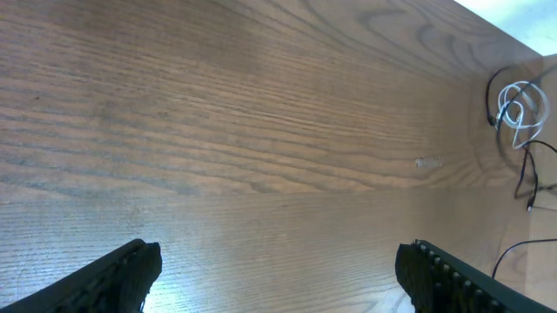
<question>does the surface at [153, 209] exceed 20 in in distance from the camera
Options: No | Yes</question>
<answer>No</answer>
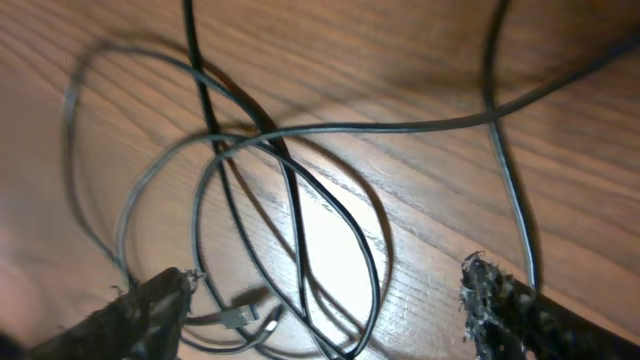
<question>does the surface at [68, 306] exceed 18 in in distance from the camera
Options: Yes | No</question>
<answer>No</answer>
